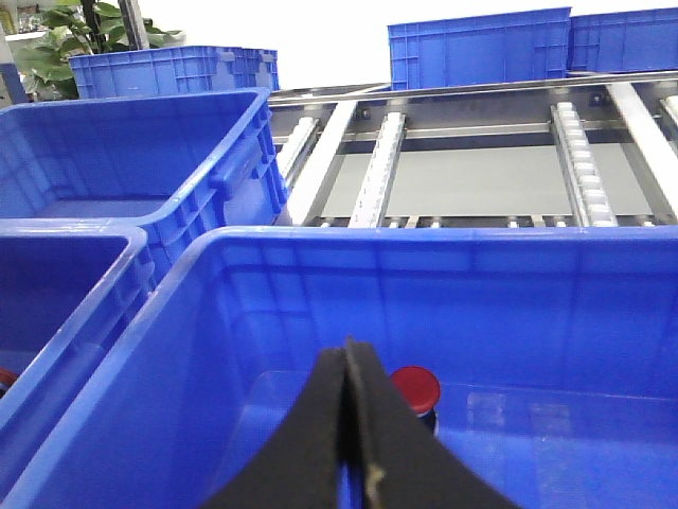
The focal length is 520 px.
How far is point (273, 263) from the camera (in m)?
0.419
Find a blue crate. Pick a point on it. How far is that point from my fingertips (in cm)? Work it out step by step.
Where the fingertips would meet: pixel (349, 385), depth ≈ 11.7 cm
Blue crate: pixel (514, 47), depth ≈ 130.2 cm
Forward = object depth − fingertip depth = 130.2 − 11.7 = 118.5 cm
Right of the fingertips ≈ 43.9 cm
Down from the fingertips ≈ -51.5 cm
Total distance = √(forward² + right² + down²) = √(118.5² + 43.9² + (-51.5)²) = 136.5 cm
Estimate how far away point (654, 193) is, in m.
0.653
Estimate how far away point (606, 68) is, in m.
1.571
